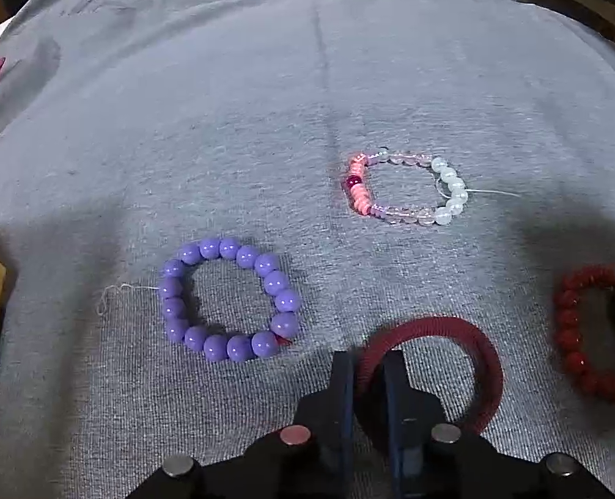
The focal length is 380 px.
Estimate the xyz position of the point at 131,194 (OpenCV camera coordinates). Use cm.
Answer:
(-9.8, -3.0, 18.9)

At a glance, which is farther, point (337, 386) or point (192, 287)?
point (192, 287)

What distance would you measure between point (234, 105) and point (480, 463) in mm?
231

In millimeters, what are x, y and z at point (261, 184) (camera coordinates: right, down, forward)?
(-23, -32, 182)

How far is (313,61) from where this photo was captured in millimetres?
260

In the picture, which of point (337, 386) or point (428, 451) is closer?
point (428, 451)

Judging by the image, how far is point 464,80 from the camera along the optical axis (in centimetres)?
23.9

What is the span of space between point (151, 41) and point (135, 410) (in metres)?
0.36

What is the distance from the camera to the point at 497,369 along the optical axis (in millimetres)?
114

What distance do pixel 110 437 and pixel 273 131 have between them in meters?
0.17

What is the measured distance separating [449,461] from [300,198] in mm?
132

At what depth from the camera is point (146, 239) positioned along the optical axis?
0.17 m

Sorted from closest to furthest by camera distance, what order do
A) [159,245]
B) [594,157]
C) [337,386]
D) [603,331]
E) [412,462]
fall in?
[412,462] < [337,386] < [603,331] < [159,245] < [594,157]

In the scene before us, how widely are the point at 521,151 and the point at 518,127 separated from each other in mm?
26

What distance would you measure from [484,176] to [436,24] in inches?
9.49

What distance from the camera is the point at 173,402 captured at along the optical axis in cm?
12.4

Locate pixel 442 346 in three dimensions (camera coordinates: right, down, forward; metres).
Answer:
(0.048, 0.035, 0.127)

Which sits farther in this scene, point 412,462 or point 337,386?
point 337,386

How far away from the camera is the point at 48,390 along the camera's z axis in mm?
128

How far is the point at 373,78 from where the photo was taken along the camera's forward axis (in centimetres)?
23.9

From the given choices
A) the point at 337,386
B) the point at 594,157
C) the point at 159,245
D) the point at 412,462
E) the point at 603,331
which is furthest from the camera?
the point at 594,157

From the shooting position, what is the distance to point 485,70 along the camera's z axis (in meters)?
0.25

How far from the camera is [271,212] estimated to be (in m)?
0.17
